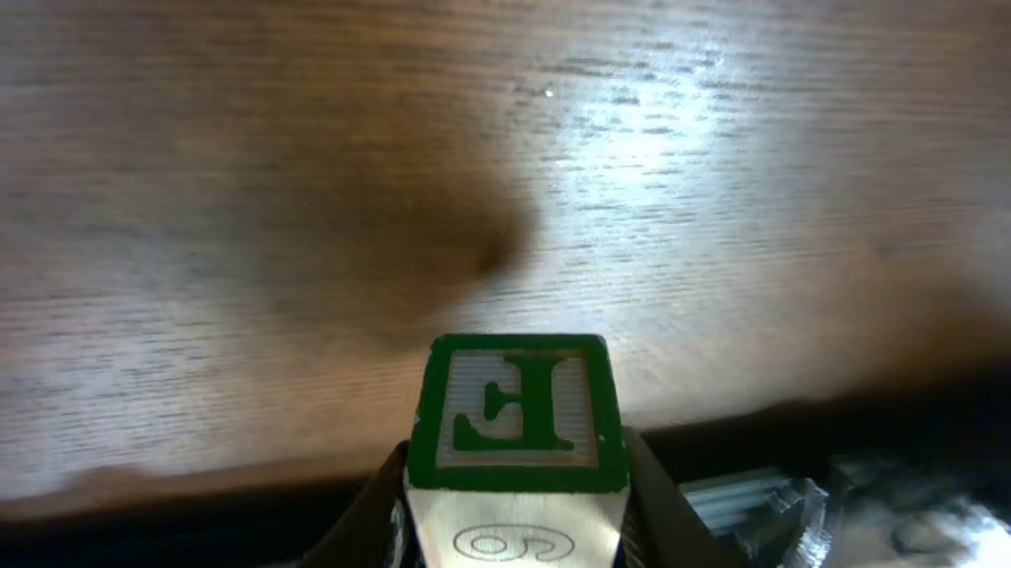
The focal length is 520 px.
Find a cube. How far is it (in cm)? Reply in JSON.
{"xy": [517, 463], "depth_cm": 6.8}
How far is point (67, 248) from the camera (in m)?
0.074
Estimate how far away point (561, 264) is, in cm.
9.8
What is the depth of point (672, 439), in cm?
17.7
